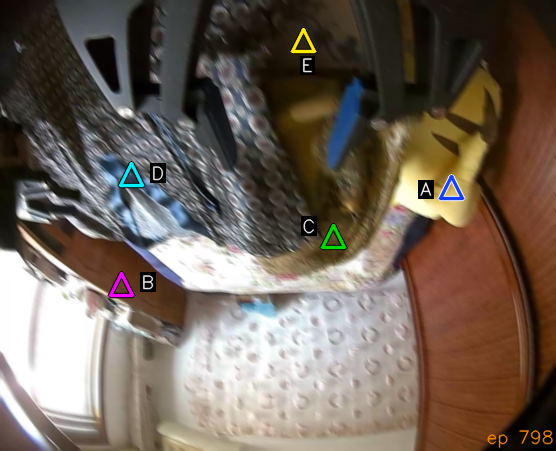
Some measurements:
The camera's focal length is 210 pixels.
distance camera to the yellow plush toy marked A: 293 millimetres
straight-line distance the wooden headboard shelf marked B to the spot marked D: 1506 millimetres
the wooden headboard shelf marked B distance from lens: 1208 millimetres
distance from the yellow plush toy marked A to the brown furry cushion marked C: 252 millimetres
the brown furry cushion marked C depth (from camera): 250 millimetres
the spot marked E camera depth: 122 millimetres
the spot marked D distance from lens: 234 millimetres
